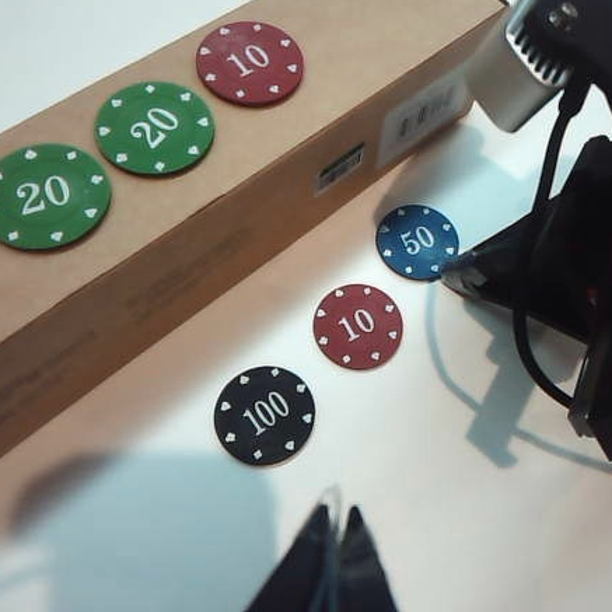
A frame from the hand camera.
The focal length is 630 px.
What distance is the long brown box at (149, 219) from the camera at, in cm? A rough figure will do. 20cm
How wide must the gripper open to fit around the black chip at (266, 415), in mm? 38mm
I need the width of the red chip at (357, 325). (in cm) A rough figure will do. 4cm
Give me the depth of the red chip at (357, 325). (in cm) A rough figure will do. 27cm
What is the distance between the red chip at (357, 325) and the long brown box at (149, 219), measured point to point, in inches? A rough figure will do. 4in
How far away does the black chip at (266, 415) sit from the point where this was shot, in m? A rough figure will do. 0.25m
